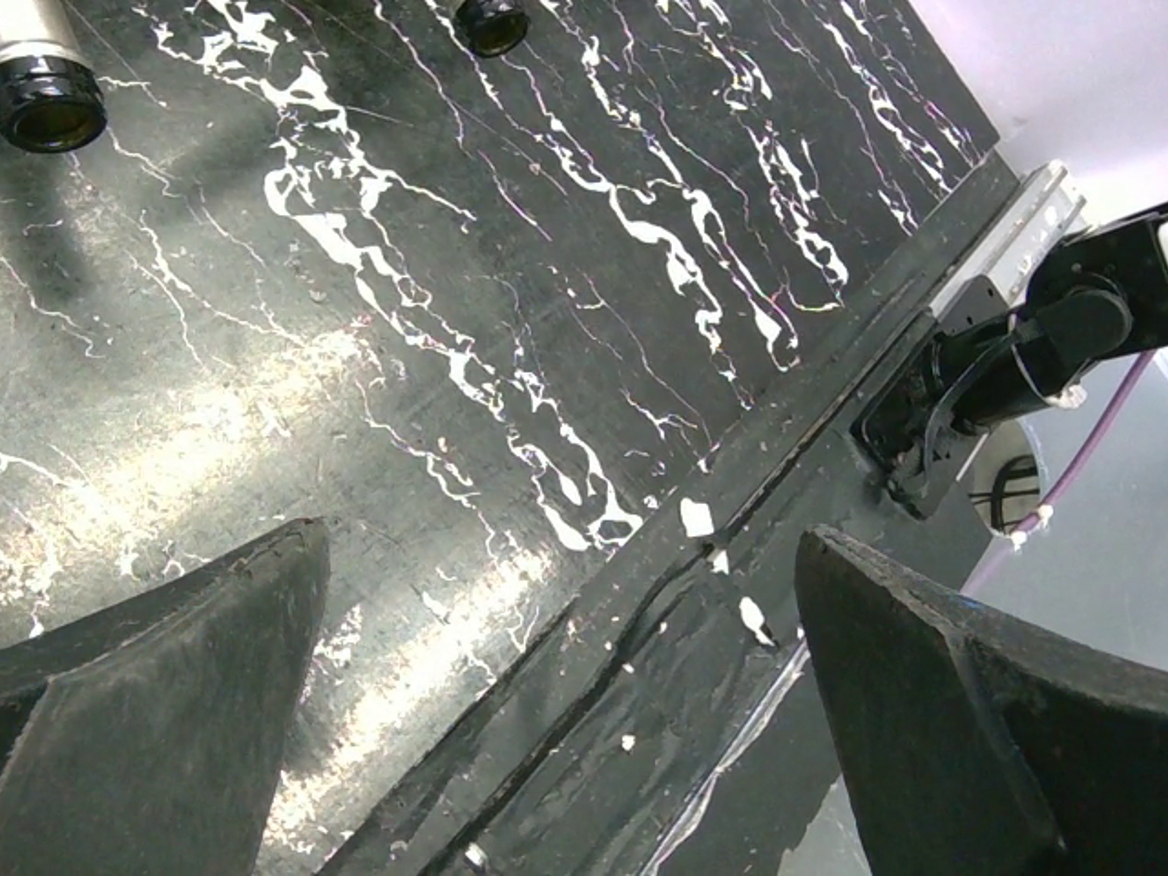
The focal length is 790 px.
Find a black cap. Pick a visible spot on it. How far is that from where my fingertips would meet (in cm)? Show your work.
Where the fingertips would meet: at (559, 539), depth ≈ 14.9 cm
Black cap: at (41, 92), depth ≈ 20.1 cm
Ahead = object depth - fingertip depth = 20.1 - 14.9 = 5.2 cm
Right of the fingertips ≈ -13.5 cm
Down from the fingertips ≈ -10.9 cm
Total distance = √(ahead² + right² + down²) = √(5.2² + (-13.5)² + (-10.9)²) = 18.1 cm
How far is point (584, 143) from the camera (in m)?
0.408
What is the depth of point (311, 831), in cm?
26.7
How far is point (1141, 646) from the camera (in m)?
0.534
